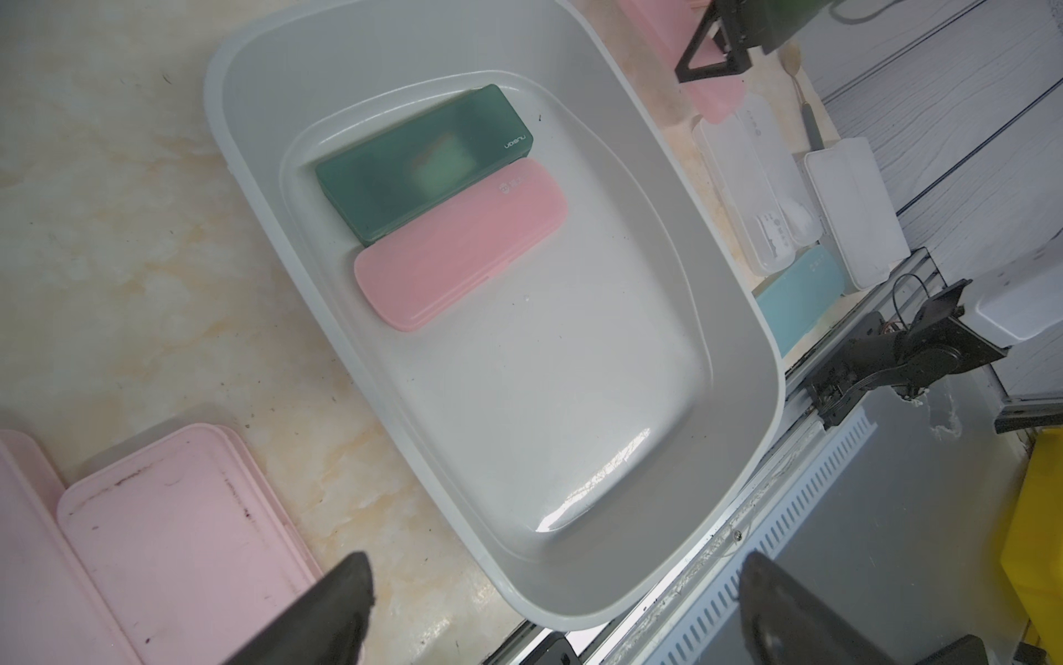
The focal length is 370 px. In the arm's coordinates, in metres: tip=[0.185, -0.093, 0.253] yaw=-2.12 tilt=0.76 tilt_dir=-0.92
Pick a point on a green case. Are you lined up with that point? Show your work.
Green case: pixel (393, 176)
Going straight down, the gripper lands at: (452, 480)
Offset right in the picture: about -0.064 m
Offset up in the picture: about 0.235 m
Picture right, in the arm's axes = (cos(yaw), sin(yaw)) = (cos(-2.12), sin(-2.12)) = (-0.522, -0.853)
Picture up, in the arm's axes = (-sin(yaw), cos(yaw)) = (0.853, -0.522)
Move = offset right * picture right + offset up * picture up = -0.064 * (-0.522, -0.853) + 0.235 * (0.853, -0.522) = (0.234, -0.068) m
Target = tip + move = (0.185, -0.093) + (0.234, -0.068) = (0.419, -0.161) m
Length of the move = sqrt(0.234^2 + (-0.068)^2) = 0.244 m
Lined up (within 0.02 m)? 0.244 >= 0.02, so no
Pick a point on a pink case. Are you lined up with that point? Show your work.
Pink case: pixel (426, 264)
Going straight down, the gripper lands at: (452, 480)
Offset right in the picture: about -0.032 m
Offset up in the picture: about 0.167 m
Picture right, in the arm's axes = (cos(yaw), sin(yaw)) = (cos(-2.12), sin(-2.12)) = (-0.522, -0.853)
Picture up, in the arm's axes = (-sin(yaw), cos(yaw)) = (0.853, -0.522)
Move = offset right * picture right + offset up * picture up = -0.032 * (-0.522, -0.853) + 0.167 * (0.853, -0.522) = (0.159, -0.060) m
Target = tip + move = (0.185, -0.093) + (0.159, -0.060) = (0.344, -0.153) m
Length of the move = sqrt(0.159^2 + (-0.060)^2) = 0.170 m
Lined up (within 0.02 m)? 0.170 >= 0.02, so no
